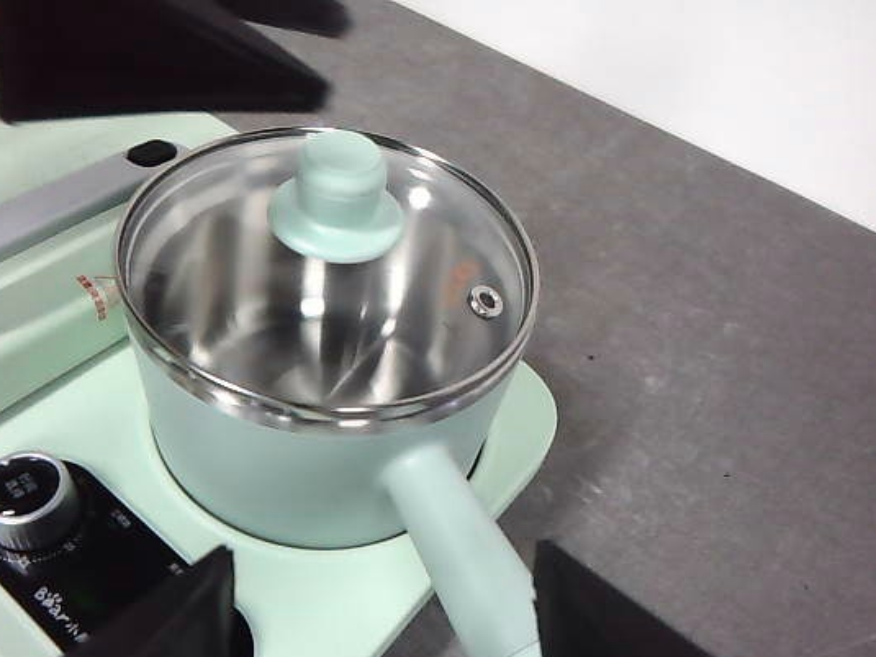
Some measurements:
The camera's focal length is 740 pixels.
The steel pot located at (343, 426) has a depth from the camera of 235 millimetres.
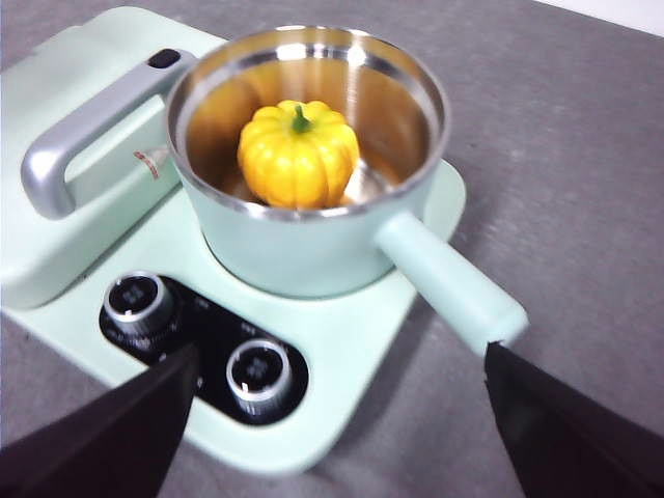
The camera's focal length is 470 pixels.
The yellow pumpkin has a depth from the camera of 293 millimetres.
